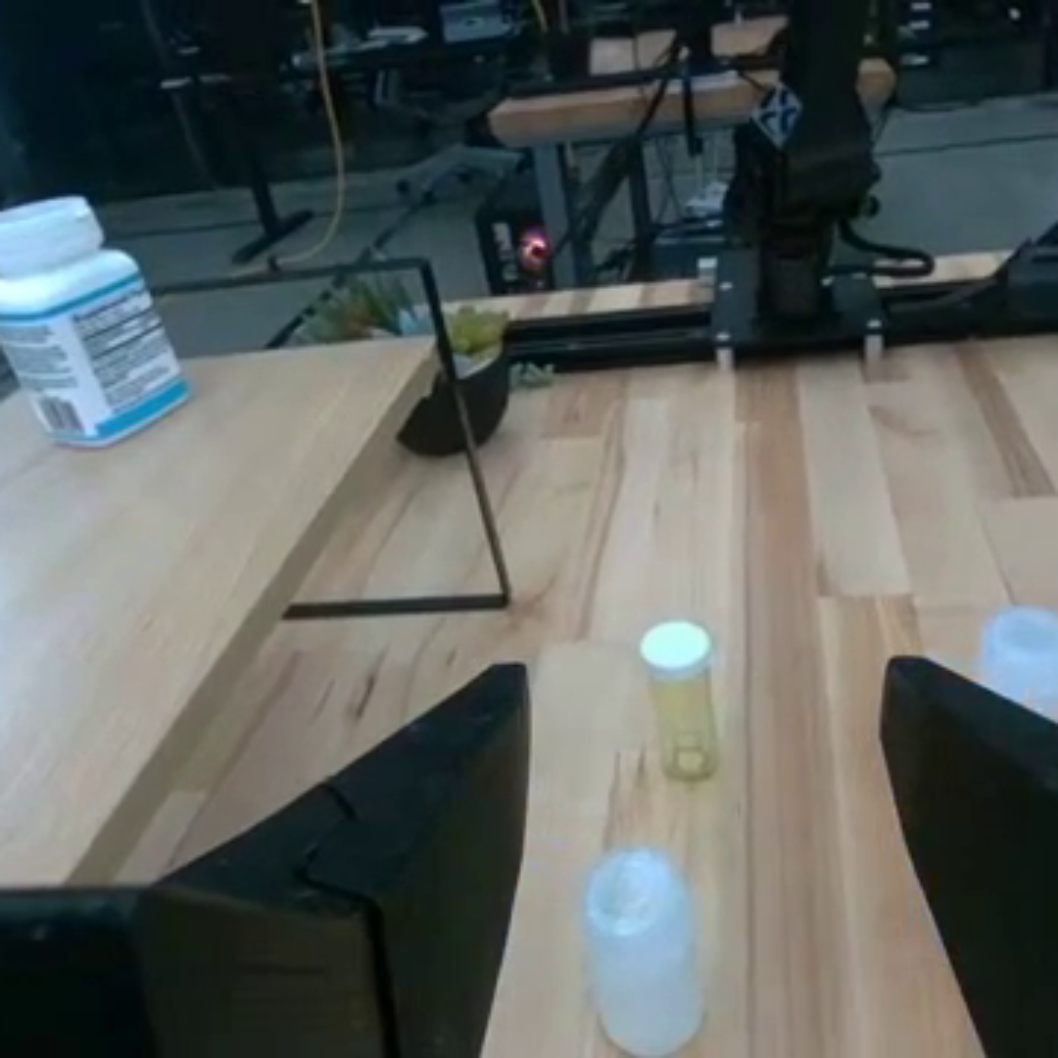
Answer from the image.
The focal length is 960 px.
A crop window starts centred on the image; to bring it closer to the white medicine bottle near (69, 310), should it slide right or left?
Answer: left
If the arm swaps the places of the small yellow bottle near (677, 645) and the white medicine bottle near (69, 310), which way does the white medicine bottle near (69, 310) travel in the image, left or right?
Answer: right
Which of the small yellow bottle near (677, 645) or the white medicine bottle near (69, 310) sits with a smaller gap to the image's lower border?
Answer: the small yellow bottle
